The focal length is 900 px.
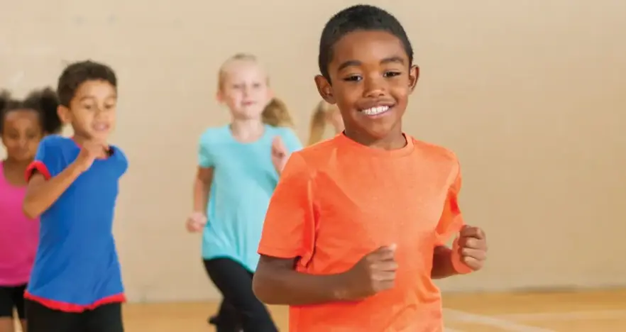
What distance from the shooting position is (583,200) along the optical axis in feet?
21.8

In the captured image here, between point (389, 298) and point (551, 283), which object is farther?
point (551, 283)

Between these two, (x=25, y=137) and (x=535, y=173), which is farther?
(x=535, y=173)

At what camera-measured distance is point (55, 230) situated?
296cm

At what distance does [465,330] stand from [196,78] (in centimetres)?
253

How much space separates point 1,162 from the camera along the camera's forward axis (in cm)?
380

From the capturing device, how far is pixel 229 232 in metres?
3.75

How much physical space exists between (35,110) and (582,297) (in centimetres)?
416

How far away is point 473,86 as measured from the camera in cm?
648

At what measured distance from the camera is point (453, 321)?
5.37 meters

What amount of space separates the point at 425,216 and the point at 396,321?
0.22 metres

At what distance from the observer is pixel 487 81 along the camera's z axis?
650 centimetres

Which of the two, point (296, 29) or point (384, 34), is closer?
point (384, 34)

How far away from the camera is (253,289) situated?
1826 millimetres

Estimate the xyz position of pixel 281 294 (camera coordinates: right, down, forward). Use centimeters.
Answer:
(-6, 25, 175)

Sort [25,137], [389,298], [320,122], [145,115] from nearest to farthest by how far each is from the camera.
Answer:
[389,298] → [25,137] → [320,122] → [145,115]

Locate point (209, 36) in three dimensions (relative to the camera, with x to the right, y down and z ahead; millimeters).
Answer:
(-716, -899, 6215)

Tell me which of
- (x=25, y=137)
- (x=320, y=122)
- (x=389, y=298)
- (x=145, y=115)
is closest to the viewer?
(x=389, y=298)

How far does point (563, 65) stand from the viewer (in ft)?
21.6

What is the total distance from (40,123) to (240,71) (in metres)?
0.90

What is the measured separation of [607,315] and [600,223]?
4.21 feet

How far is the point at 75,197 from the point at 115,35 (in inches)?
132

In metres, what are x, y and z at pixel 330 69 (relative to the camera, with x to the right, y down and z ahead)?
(0.04, -0.20, 1.84)
